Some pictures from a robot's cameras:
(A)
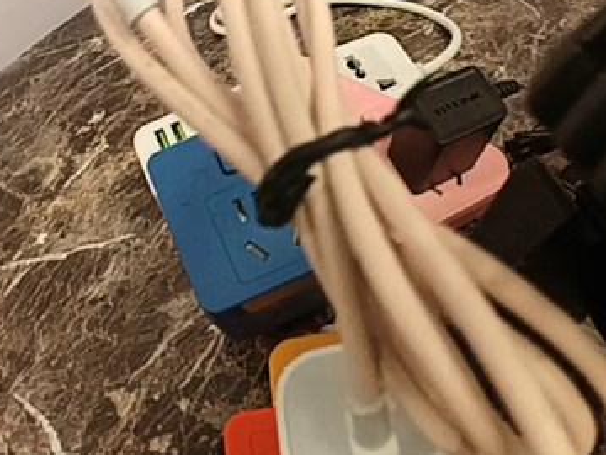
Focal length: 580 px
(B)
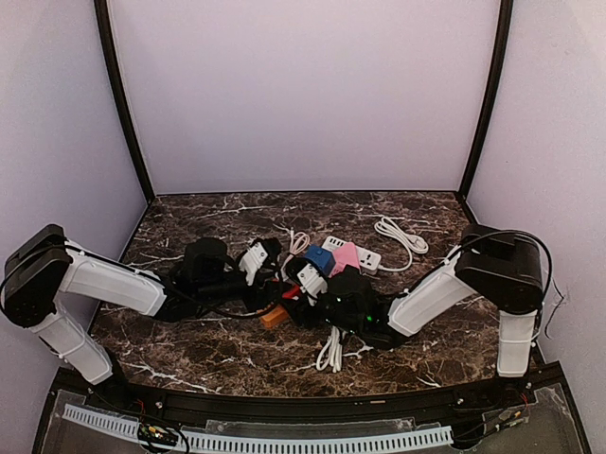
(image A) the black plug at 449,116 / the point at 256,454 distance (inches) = 5.5
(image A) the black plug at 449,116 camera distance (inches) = 8.2
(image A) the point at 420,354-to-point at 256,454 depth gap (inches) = 2.5
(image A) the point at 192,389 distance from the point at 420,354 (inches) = 7.8
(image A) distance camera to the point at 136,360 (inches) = 10.1
